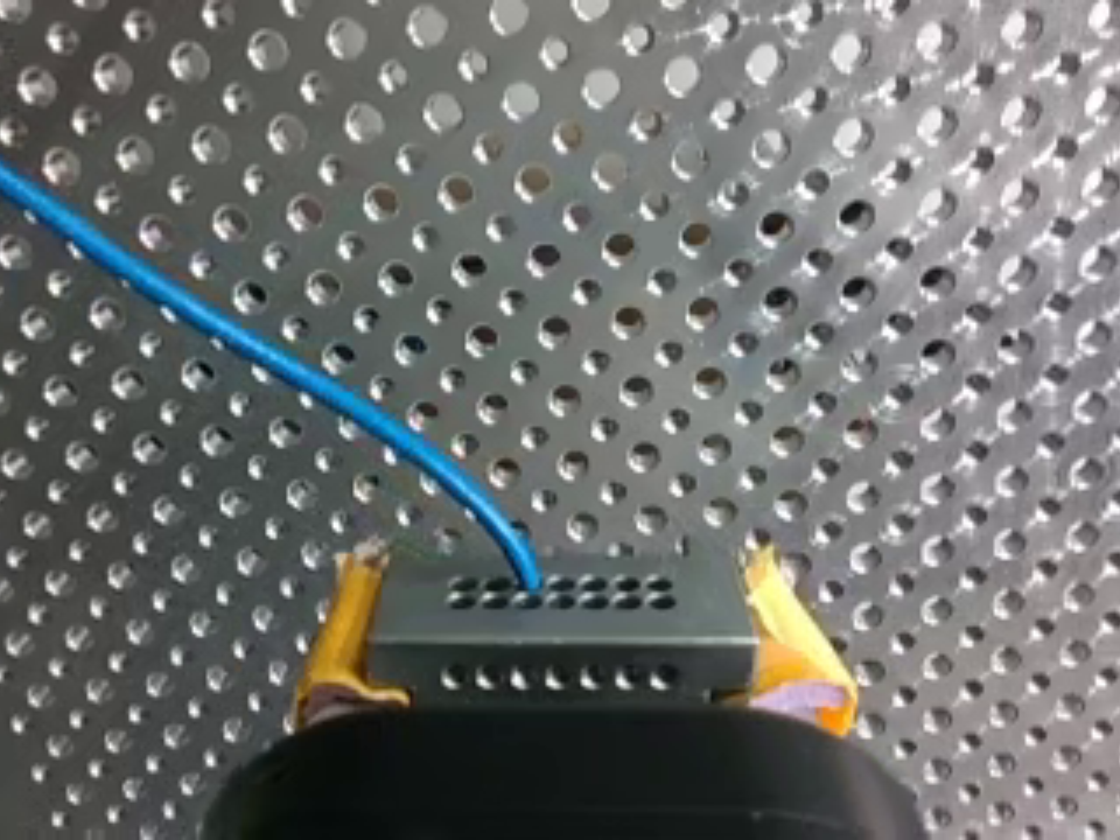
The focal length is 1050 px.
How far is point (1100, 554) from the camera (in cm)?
30.6
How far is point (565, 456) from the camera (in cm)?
30.3
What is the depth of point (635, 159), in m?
0.266
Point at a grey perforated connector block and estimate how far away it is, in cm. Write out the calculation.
Location: (635, 635)
Edge pixels: (372, 629), (750, 629)
Apparent size = 750 - 372 = 378 px
True size: about 4.0 cm
Depth = focal length * true size / apparent size = 1050 * 4.0 / 378 = 11.1 cm
